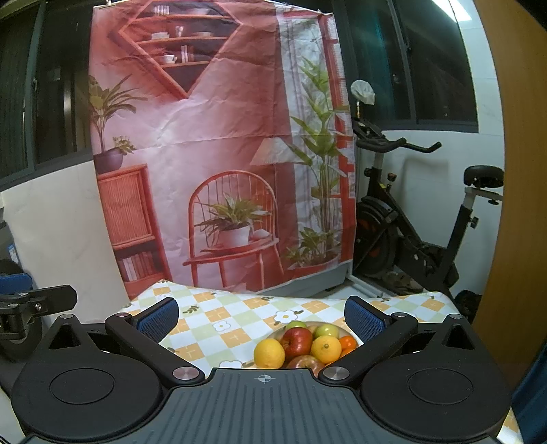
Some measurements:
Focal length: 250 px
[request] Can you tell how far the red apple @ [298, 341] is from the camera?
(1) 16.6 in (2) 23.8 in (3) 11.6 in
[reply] (1)
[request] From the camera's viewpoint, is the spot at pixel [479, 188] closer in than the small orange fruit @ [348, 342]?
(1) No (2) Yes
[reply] (1)
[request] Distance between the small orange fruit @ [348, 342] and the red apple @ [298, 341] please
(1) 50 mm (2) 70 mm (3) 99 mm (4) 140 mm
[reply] (3)
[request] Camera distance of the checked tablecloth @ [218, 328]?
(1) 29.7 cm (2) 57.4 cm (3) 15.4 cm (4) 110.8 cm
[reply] (2)
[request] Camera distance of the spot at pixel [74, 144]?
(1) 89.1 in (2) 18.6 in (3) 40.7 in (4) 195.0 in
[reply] (3)
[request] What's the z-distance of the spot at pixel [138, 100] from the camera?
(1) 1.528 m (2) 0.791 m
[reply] (2)
